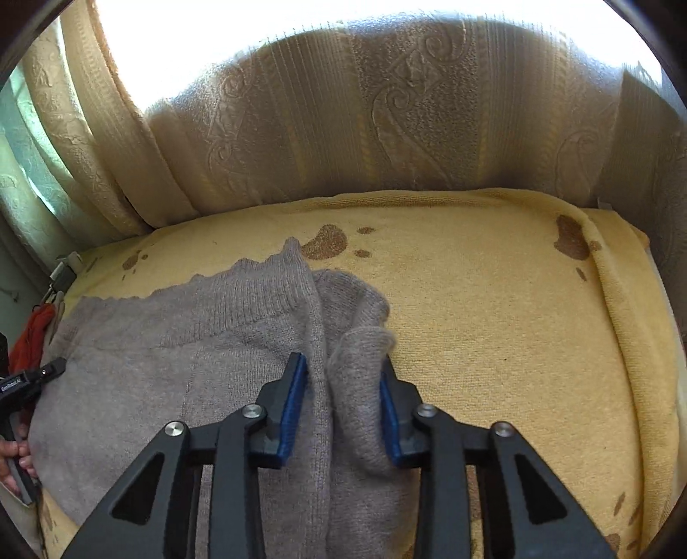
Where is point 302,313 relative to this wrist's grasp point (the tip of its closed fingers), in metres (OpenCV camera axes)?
(-0.019, -0.026, 0.004)

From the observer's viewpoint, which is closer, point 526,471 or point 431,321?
point 526,471

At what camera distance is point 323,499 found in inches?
2.90

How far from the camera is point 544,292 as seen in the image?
0.428ft

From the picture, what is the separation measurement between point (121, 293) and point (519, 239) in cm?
41.6

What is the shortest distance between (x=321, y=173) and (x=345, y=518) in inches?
10.06

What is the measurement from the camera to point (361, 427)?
86 millimetres

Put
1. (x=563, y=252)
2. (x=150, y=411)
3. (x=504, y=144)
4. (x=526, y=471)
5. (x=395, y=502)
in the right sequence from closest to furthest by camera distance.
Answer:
(x=526, y=471)
(x=395, y=502)
(x=150, y=411)
(x=563, y=252)
(x=504, y=144)

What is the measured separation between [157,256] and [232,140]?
6.80 inches

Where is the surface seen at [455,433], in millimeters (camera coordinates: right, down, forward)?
(35, 42, 65)

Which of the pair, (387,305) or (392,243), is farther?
(392,243)

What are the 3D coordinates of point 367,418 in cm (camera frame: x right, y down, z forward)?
(1.0, 4.5, 8.7)

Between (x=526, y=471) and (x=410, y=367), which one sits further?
(x=410, y=367)

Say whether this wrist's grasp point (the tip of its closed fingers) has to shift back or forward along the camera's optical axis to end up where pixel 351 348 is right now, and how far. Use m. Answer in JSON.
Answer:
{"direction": "back", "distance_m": 0.025}

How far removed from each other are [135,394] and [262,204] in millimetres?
221

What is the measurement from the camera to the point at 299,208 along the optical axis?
24.2 cm

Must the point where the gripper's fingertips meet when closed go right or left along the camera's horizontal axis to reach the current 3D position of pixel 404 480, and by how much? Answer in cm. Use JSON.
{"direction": "right", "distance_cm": 2.3}

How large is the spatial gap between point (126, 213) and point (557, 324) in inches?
18.97

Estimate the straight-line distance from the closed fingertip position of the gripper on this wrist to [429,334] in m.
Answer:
0.05

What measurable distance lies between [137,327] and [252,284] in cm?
12.8

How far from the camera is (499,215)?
0.18 metres

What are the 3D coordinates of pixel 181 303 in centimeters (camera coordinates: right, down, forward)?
(-12.0, 0.8, 17.6)

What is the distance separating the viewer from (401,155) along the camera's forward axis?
195 mm

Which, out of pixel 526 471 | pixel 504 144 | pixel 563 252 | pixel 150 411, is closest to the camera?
pixel 526 471

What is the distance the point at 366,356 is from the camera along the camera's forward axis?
10.1 centimetres

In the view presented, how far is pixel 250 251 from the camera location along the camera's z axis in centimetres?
22.1

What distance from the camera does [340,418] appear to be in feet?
0.31
